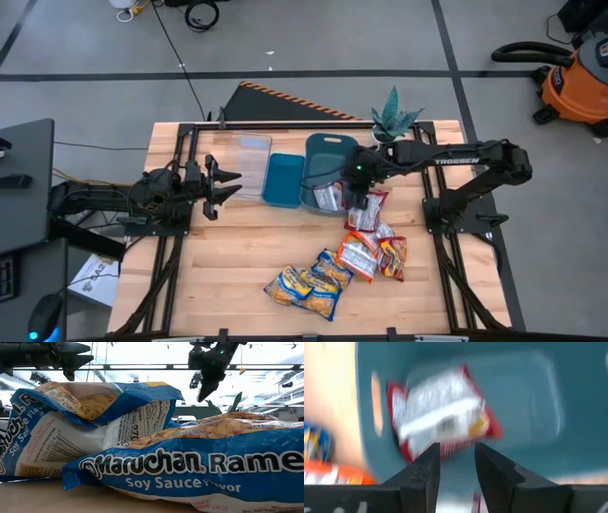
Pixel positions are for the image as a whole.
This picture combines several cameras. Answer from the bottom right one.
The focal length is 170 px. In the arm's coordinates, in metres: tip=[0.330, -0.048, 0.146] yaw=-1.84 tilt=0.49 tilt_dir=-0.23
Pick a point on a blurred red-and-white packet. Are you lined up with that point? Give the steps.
Blurred red-and-white packet: at (442, 413)
Going straight down, the gripper lands at: (452, 444)
Gap right in the image ≈ -0.014 m
Gap up in the image ≈ 0.037 m
Image right, in the arm's axes = (cos(yaw), sin(yaw)) = (cos(-1.84), sin(-1.84)) = (-0.266, -0.964)
Image up, in the arm's axes = (-sin(yaw), cos(yaw)) = (0.964, -0.266)
Move = gap right × image right + gap up × image up = -0.014 × (-0.266, -0.964) + 0.037 × (0.964, -0.266) = (0.039, 0.004) m
Target = tip + move = (0.330, -0.048) + (0.039, 0.004) = (0.369, -0.044) m
Length of the move = √(0.039² + 0.004²) = 0.039 m
Lined up (within 0.02 m)? 0.039 ≥ 0.02, so no
